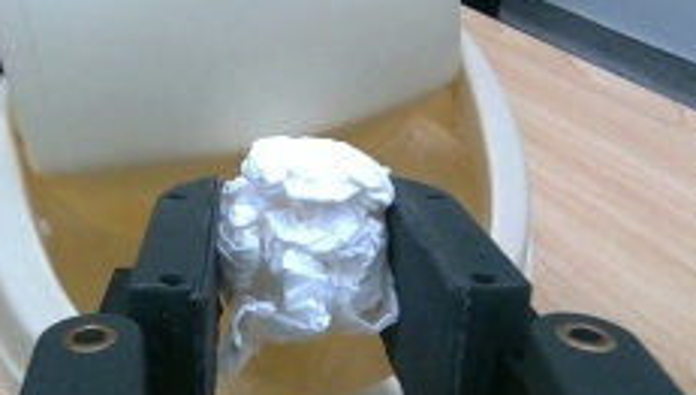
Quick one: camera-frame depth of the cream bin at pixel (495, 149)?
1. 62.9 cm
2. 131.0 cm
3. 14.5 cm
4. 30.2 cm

3.

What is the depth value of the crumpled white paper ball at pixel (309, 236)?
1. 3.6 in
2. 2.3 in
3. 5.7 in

1.

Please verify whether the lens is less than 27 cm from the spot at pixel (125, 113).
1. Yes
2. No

1.

